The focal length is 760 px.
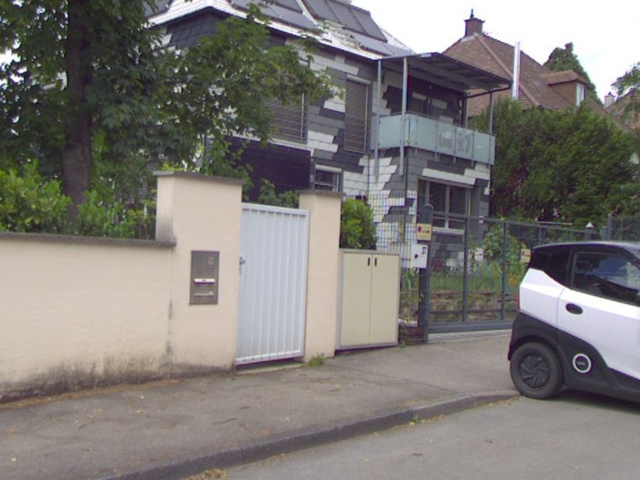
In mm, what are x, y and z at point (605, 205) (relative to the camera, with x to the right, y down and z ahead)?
(9279, -1099, 27018)

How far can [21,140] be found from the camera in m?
8.18

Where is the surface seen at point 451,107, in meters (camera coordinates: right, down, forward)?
(4.35, -4.34, 27.01)

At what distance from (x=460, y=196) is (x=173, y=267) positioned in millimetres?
20159

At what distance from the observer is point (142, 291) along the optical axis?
6.90 m

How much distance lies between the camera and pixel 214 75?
885 centimetres

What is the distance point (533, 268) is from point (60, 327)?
15.9 ft

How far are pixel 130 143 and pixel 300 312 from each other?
2.65 meters

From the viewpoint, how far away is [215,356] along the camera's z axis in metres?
7.61

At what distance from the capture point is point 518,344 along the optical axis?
27.3 feet

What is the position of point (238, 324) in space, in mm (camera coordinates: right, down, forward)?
(-858, 847, 7889)

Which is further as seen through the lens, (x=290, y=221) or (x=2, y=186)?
(x=290, y=221)

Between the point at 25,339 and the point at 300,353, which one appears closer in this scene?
the point at 25,339

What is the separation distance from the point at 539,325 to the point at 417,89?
18.4 meters

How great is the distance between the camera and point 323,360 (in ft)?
28.3

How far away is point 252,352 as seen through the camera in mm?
8150

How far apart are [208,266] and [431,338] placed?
4.09 m

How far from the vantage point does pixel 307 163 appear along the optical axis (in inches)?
843

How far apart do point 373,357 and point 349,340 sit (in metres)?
0.40

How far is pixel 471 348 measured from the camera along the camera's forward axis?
10.2 meters

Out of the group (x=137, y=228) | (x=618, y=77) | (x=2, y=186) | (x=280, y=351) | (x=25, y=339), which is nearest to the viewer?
(x=25, y=339)

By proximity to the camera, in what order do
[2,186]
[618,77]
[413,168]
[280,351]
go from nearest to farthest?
[2,186] < [280,351] < [413,168] < [618,77]
